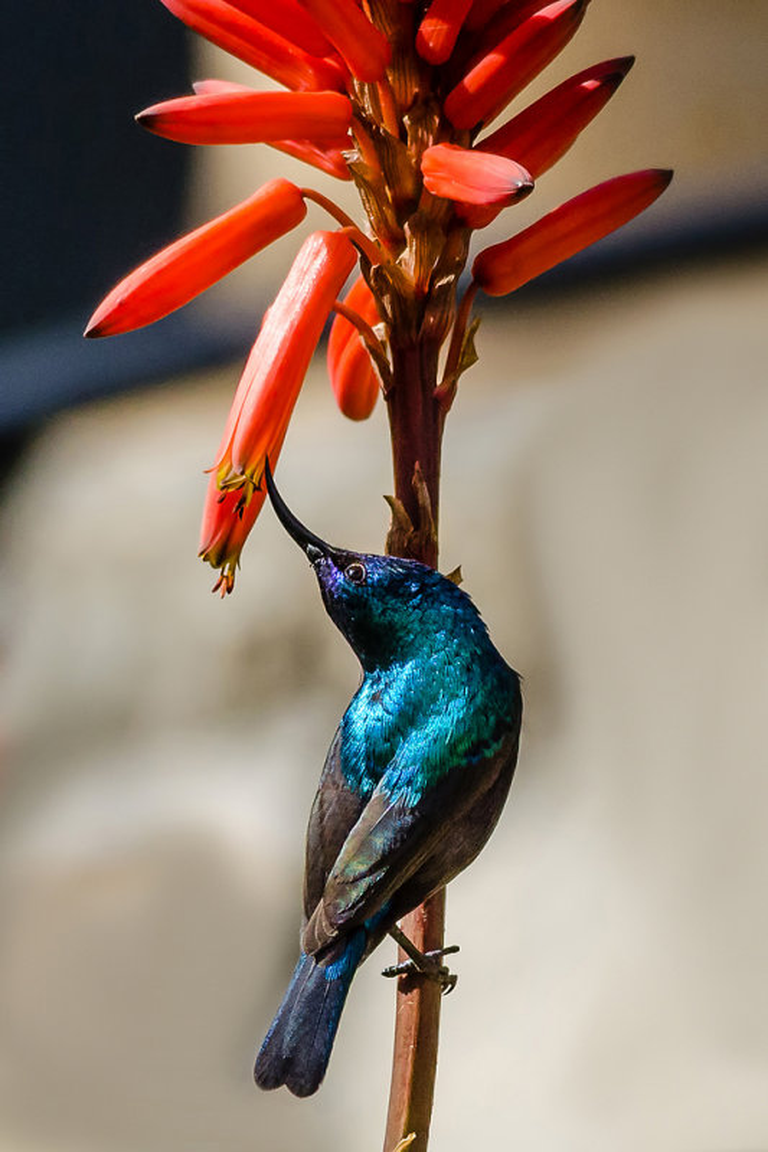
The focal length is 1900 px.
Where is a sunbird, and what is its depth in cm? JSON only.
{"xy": [389, 784], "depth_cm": 30.4}
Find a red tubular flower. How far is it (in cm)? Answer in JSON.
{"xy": [281, 359], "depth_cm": 30.1}
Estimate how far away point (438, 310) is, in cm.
30.7
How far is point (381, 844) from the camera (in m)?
0.297
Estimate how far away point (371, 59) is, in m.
0.305
